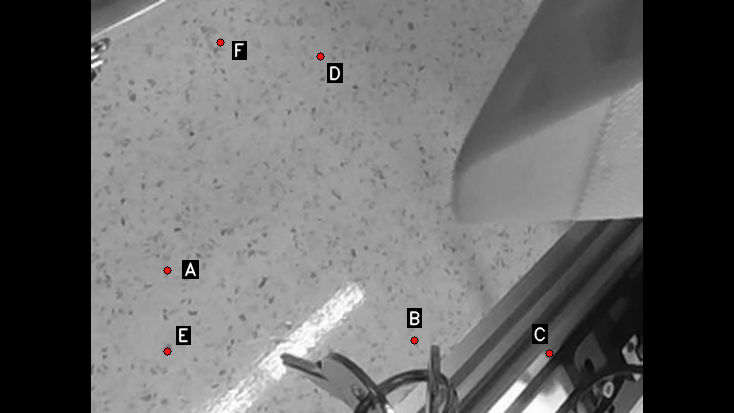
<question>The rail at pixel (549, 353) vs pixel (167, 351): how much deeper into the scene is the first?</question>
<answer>By about 119 millimeters.</answer>
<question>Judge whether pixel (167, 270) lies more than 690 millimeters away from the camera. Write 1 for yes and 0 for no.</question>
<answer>0</answer>
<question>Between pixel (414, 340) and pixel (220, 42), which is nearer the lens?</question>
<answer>Pixel (220, 42) is closer.</answer>
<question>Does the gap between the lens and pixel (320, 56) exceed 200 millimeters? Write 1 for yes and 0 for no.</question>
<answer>1</answer>
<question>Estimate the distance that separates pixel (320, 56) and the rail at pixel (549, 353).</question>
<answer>I get 220 millimeters.</answer>
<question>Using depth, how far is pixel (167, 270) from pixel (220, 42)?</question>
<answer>~100 millimeters</answer>
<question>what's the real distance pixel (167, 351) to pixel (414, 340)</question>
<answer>Just about 128 millimeters.</answer>
